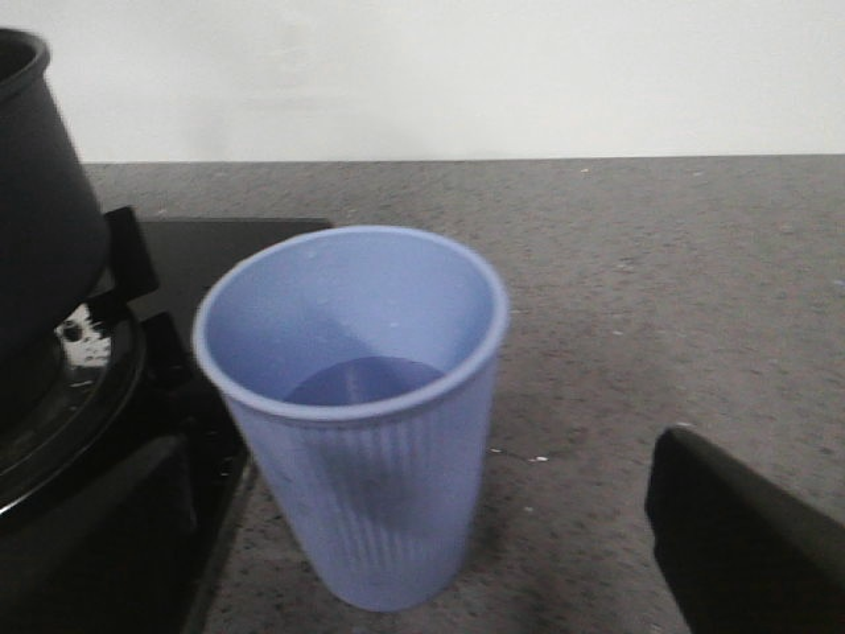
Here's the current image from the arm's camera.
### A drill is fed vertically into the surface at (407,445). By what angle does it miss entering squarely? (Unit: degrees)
85

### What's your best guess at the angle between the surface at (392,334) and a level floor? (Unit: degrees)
74

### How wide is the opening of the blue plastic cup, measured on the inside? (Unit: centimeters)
7.6

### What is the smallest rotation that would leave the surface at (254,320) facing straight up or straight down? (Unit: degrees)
72

